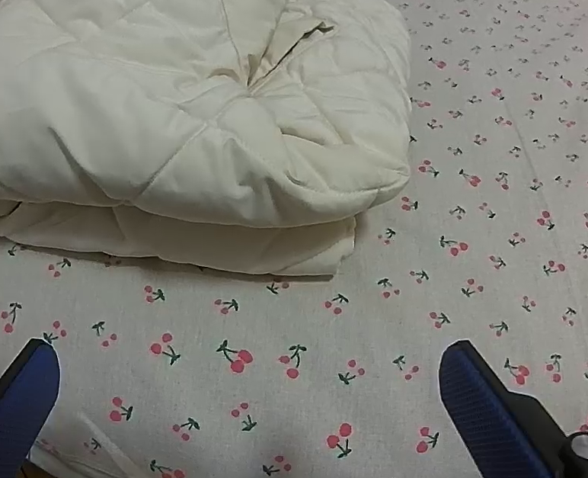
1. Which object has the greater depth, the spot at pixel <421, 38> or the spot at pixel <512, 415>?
The spot at pixel <421, 38>.
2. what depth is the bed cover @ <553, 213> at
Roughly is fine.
325 mm.
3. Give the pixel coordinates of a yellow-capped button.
I'd need a view that shows the yellow-capped button, and this one doesn't.
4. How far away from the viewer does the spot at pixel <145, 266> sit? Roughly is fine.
258 mm.
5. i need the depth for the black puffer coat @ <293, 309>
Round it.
I can't see the black puffer coat here.
